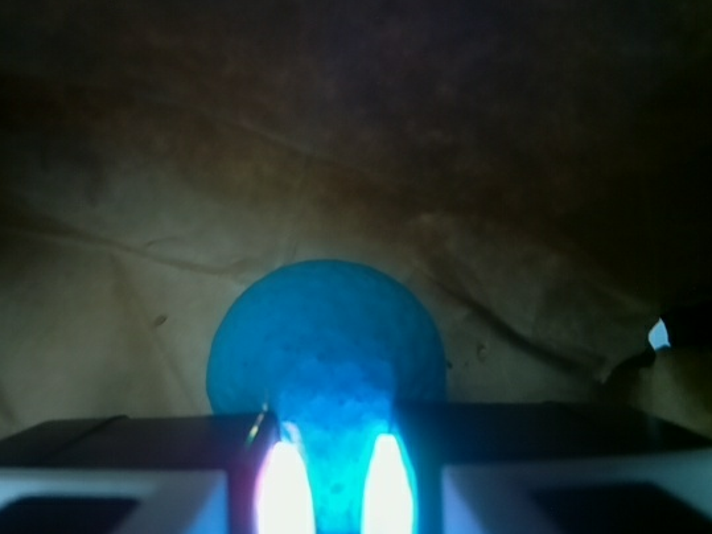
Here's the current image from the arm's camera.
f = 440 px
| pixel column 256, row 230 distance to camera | 4 inches |
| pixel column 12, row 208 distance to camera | 3 inches |
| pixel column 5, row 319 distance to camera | 3 inches |
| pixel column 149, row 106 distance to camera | 3 inches |
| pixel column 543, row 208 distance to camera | 3 inches |
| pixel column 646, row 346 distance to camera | 3 inches |
